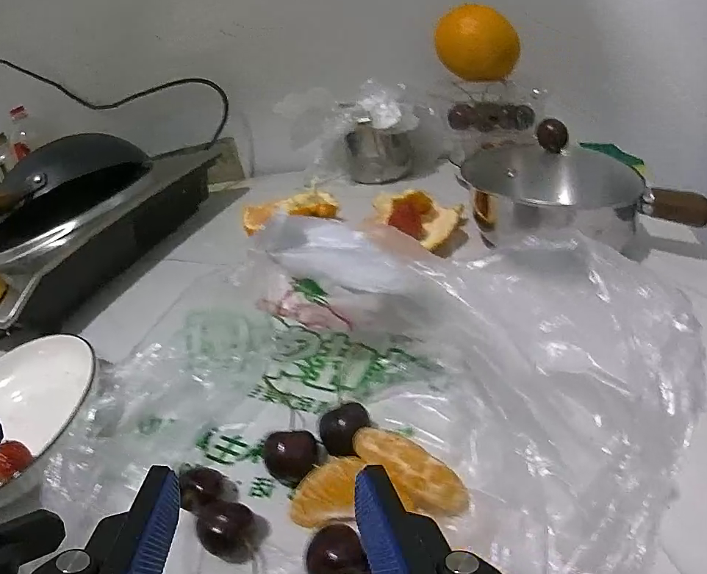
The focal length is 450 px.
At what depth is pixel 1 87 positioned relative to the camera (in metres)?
0.717

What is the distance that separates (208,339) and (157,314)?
0.142m

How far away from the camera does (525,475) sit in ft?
0.595

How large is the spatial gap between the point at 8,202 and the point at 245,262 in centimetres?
43.2

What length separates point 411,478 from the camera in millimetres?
175

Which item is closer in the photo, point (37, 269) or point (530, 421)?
point (530, 421)

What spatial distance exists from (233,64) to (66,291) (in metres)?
0.442

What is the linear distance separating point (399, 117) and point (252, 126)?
28.4 centimetres

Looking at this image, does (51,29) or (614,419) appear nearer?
(614,419)

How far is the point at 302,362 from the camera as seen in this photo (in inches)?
11.64

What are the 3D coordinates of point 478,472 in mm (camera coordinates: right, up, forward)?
(62, -83, 194)

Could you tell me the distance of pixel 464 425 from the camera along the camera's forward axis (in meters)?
0.219

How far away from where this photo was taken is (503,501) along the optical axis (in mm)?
177

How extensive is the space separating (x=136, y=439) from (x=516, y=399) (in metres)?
0.225

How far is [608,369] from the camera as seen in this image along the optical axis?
6.17 inches

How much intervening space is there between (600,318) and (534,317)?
1.42 inches

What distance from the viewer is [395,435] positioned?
189mm

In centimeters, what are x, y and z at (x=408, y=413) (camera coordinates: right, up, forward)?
(3.2, -6.9, 24.6)

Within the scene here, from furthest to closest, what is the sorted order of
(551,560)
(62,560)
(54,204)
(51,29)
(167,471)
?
1. (51,29)
2. (54,204)
3. (551,560)
4. (167,471)
5. (62,560)

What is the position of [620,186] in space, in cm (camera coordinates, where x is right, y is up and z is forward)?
(22.7, 9.1, 32.6)

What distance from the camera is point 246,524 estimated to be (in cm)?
18.1

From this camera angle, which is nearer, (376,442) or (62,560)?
(62,560)

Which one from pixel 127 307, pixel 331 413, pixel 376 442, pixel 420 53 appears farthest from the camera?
pixel 420 53
